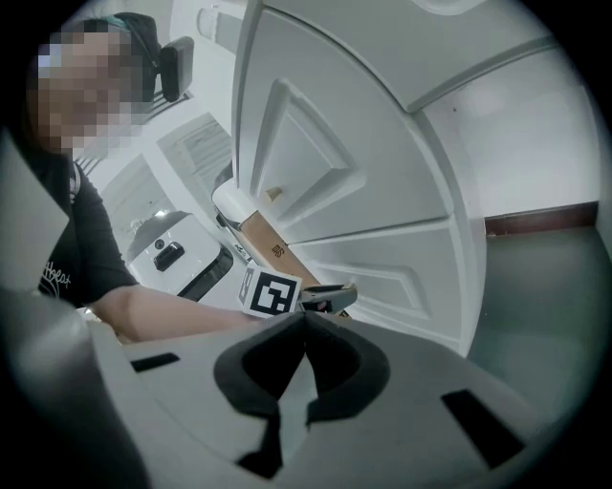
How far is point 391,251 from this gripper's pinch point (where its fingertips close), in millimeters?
116

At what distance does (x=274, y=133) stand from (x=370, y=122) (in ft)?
0.370

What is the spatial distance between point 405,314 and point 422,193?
222 mm

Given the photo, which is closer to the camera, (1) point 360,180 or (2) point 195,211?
(1) point 360,180

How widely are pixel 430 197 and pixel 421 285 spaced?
11.1cm

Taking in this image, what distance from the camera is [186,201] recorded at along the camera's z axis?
1.204 meters

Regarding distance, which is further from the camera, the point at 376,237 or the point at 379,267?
the point at 379,267

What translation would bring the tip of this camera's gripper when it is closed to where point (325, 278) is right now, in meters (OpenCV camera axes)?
(0.061, 0.040, 0.274)

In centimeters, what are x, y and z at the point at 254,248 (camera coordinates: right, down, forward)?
(-18.5, 1.9, 51.0)

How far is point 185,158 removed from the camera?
5.744 ft

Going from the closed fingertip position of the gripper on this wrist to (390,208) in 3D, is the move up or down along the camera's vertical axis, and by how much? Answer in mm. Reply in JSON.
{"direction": "up", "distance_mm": 83}

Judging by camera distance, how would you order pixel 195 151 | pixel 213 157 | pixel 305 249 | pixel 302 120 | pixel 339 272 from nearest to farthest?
pixel 302 120, pixel 339 272, pixel 305 249, pixel 195 151, pixel 213 157

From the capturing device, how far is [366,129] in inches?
3.11

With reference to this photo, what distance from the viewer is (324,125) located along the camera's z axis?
0.320 feet

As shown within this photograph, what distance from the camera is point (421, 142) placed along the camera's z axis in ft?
0.201

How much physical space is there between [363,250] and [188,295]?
79.1cm

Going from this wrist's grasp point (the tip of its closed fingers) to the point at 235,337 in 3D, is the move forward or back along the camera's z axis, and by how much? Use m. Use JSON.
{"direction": "back", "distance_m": 0.045}

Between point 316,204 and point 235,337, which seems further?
point 316,204

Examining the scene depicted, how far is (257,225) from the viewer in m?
0.493

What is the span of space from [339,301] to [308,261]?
0.165 meters

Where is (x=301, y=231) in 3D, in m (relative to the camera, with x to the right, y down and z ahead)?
(-0.008, -0.024, 0.284)

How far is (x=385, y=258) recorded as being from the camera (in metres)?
0.158

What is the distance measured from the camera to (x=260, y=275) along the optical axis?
0.183 m

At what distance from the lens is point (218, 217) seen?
104.6 centimetres

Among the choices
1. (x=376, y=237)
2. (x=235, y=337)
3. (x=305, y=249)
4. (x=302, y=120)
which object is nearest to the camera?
(x=235, y=337)

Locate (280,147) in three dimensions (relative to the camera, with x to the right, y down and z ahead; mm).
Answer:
(-30, -115, 152)

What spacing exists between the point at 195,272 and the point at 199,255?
0.299 ft
